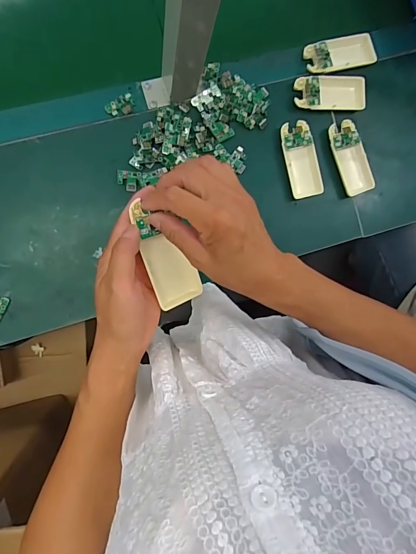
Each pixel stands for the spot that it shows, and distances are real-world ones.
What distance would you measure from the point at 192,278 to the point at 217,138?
9.73 inches

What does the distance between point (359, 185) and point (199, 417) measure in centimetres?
44.4

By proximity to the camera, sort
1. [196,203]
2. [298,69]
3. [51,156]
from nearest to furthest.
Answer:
[196,203]
[51,156]
[298,69]

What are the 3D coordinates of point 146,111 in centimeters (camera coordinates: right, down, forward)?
(-8.4, -22.7, 49.0)

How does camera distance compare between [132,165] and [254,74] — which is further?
[254,74]

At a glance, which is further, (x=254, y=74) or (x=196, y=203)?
(x=254, y=74)

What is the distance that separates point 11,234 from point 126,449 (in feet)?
1.142

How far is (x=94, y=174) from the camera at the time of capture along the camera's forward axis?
484 millimetres

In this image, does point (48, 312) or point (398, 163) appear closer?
point (48, 312)

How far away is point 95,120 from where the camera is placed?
1.594 ft

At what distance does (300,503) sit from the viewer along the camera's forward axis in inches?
6.02

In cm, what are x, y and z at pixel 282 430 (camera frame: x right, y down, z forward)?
(3.7, 7.6, 17.8)

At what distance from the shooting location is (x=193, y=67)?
48.7cm

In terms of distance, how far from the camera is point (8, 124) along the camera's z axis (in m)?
0.482

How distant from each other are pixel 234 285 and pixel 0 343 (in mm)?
358

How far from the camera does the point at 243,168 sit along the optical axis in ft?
1.677

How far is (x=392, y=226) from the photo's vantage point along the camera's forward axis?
544 mm

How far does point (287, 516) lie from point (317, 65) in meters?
0.568

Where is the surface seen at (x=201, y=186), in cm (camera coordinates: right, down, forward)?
(-0.5, -6.9, 27.5)

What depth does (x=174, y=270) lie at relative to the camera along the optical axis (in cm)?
34.3

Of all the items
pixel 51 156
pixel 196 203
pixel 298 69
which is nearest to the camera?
pixel 196 203

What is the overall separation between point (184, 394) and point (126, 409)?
0.237ft

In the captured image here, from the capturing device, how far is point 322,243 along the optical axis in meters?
0.545
